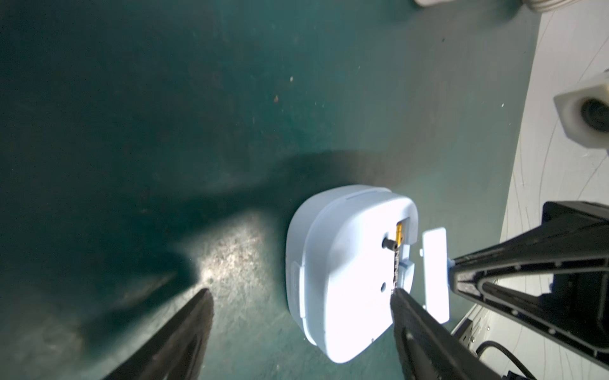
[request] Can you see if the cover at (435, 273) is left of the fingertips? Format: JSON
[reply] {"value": false}
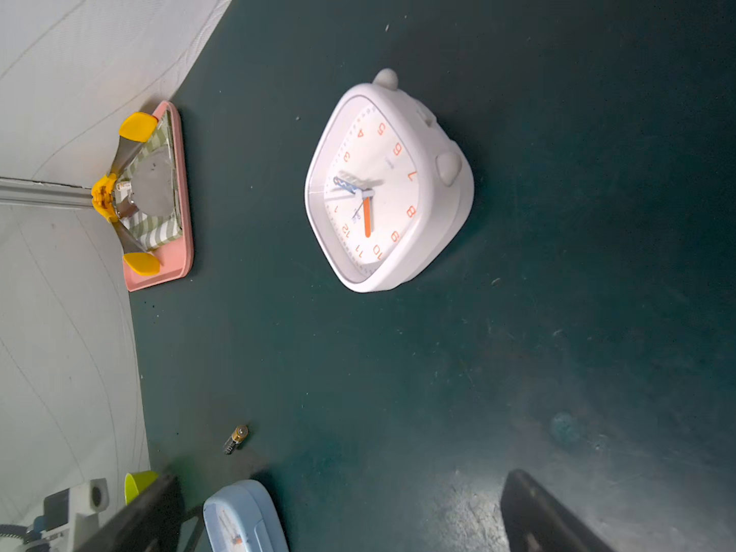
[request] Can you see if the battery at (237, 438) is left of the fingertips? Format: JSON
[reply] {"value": true}
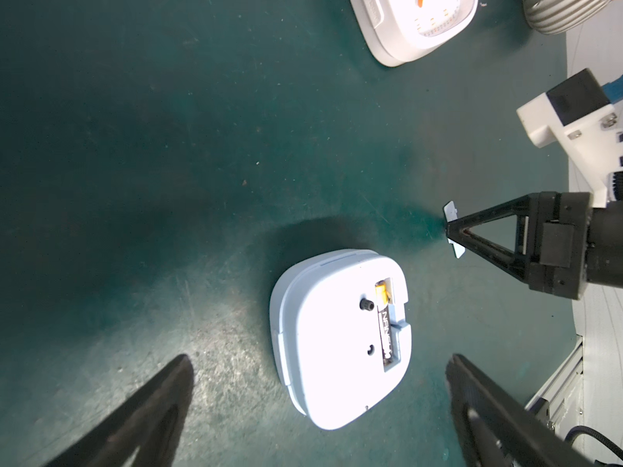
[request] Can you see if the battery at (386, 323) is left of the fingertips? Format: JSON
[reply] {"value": false}
